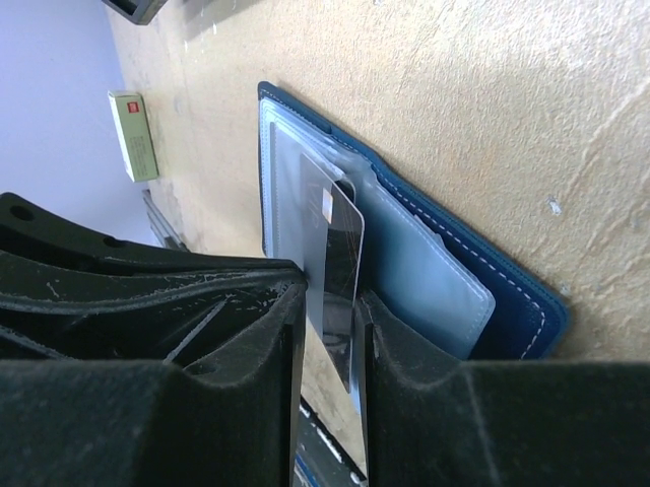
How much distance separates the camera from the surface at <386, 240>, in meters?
about 0.130 m

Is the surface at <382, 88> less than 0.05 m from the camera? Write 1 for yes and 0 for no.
0

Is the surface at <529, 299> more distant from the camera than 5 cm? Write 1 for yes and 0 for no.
1

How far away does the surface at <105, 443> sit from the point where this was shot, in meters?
about 0.030 m

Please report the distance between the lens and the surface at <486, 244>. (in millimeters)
about 104 mm

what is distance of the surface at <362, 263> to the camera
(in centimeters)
about 14.7 cm

